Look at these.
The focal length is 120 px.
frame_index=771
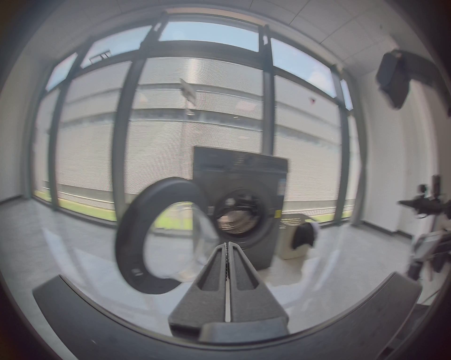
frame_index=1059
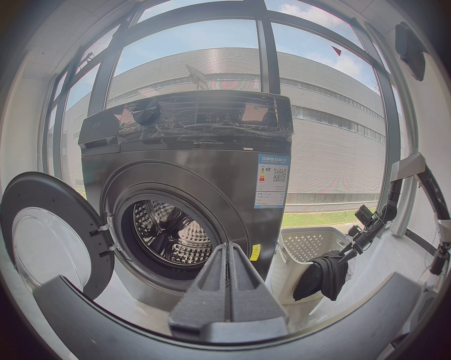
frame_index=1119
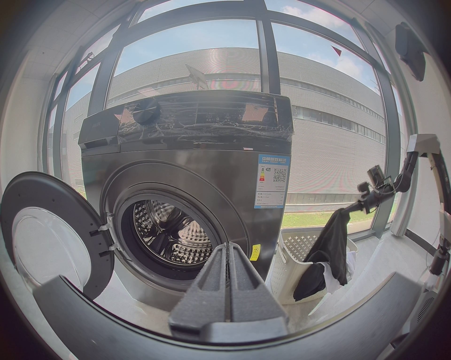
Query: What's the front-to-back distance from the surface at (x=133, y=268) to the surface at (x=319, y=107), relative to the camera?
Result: 46.0 centimeters.
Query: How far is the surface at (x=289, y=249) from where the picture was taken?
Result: 59.6 centimeters.
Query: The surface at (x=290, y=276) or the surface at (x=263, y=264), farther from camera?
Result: The surface at (x=290, y=276).
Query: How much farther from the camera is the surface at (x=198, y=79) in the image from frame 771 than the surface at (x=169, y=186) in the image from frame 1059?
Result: 80.6 centimeters.
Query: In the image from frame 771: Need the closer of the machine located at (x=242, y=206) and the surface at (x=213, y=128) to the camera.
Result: The machine located at (x=242, y=206).
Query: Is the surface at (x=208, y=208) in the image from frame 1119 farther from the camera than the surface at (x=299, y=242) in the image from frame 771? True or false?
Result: False.
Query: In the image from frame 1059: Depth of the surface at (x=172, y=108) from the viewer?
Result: 20.8 centimeters.
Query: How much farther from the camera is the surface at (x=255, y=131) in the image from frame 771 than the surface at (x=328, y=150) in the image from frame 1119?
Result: 43.9 centimeters.
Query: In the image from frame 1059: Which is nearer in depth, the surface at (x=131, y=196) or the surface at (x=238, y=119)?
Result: The surface at (x=238, y=119).
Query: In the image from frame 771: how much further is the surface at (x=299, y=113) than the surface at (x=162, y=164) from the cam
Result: 22.2 centimeters.
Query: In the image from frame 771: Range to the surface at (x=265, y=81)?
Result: 109.0 centimeters.
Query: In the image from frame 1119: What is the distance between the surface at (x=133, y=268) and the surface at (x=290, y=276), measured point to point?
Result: 59.7 centimeters.
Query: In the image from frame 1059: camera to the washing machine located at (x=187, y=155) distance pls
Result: 22.6 centimeters.
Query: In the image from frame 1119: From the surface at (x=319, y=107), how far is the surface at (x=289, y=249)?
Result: 110.8 centimeters.
